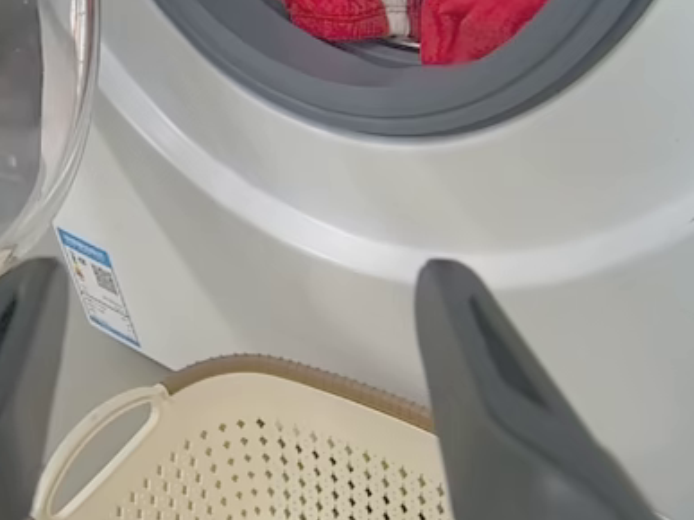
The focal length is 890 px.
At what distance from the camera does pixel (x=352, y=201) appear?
Pixel (x=352, y=201) sits about 0.481 m away.
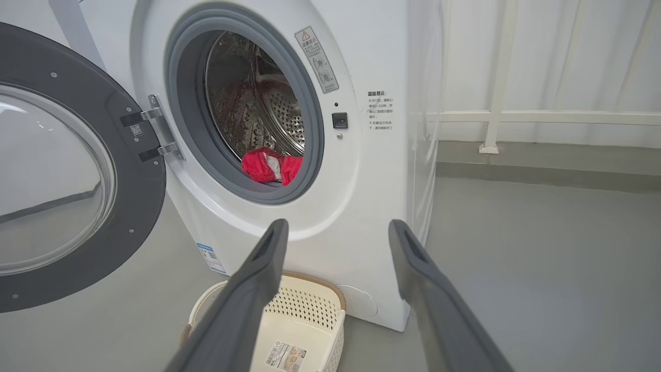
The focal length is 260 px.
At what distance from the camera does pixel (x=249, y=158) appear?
Pixel (x=249, y=158) sits about 0.542 m away.
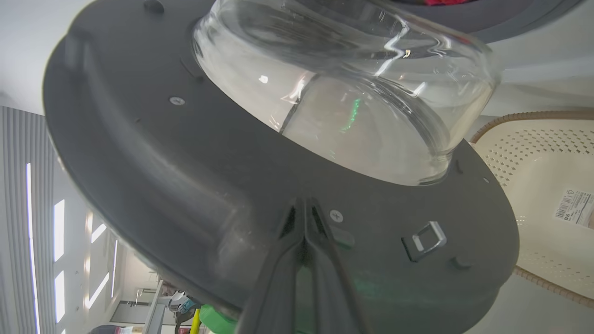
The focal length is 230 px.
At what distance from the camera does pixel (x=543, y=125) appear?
Pixel (x=543, y=125) sits about 0.364 m away.
